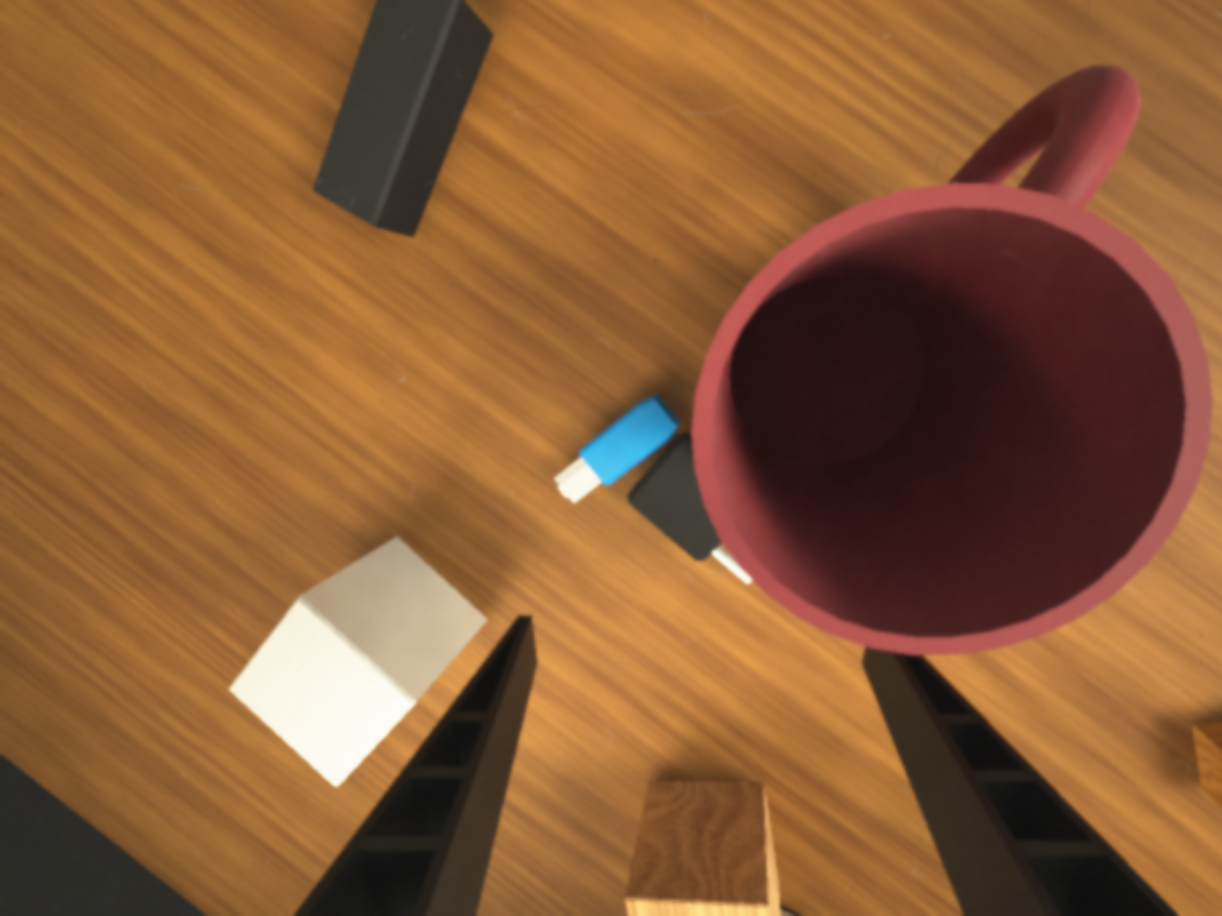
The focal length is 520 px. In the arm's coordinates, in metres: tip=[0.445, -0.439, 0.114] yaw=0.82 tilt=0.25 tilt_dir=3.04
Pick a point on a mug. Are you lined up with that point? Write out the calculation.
Mug: pixel (959, 398)
Going straight down, the gripper lands at: (712, 551)
Error right in the image ~ 0.067 m
Error up in the image ~ 0.059 m
Image right, in the arm's axes = (cos(yaw), sin(yaw)) = (cos(0.82), sin(0.82)) = (0.682, 0.731)
Image up, in the arm's axes = (-sin(yaw), cos(yaw)) = (-0.731, 0.682)
Move = error right * image right + error up * image up = 0.067 * (0.682, 0.731) + 0.059 * (-0.731, 0.682) = (0.003, 0.089) m
New position = tip + move = (0.445, -0.439) + (0.003, 0.089) = (0.448, -0.350) m
Distance to move = sqrt(0.003**2 + 0.089**2) = 0.089 m
Lined up (within 0.02 m)? 0.089 >= 0.02, so no
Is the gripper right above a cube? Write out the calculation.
Cube: pixel (704, 851)
Going straight down, the gripper lands at: (712, 551)
Error right in the image ~ -0.001 m
Error up in the image ~ -0.108 m
Image right, in the arm's axes = (cos(yaw), sin(yaw)) = (cos(0.82), sin(0.82)) = (0.682, 0.731)
Image up, in the arm's axes = (-sin(yaw), cos(yaw)) = (-0.731, 0.682)
Move = error right * image right + error up * image up = -0.001 * (0.682, 0.731) + (-0.108) * (-0.731, 0.682) = (0.078, -0.074) m
New position = tip + move = (0.445, -0.439) + (0.078, -0.074) = (0.523, -0.513) m
Distance to move = sqrt(0.078**2 + (-0.074)**2) = 0.108 m
Lined up (within 0.02 m)? 0.108 >= 0.02, so no
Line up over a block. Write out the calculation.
Block: pixel (355, 655)
Going straight down, the gripper lands at: (712, 551)
Error right in the image ~ -0.114 m
Error up in the image ~ -0.027 m
Image right, in the arm's axes = (cos(yaw), sin(yaw)) = (cos(0.82), sin(0.82)) = (0.682, 0.731)
Image up, in the arm's axes = (-sin(yaw), cos(yaw)) = (-0.731, 0.682)
Move = error right * image right + error up * image up = -0.114 * (0.682, 0.731) + (-0.027) * (-0.731, 0.682) = (-0.058, -0.102) m
New position = tip + move = (0.445, -0.439) + (-0.058, -0.102) = (0.387, -0.541) m
Distance to move = sqrt((-0.058)**2 + (-0.102)**2) = 0.117 m
Lined up already (within 0.02 m)? 0.117 >= 0.02, so no
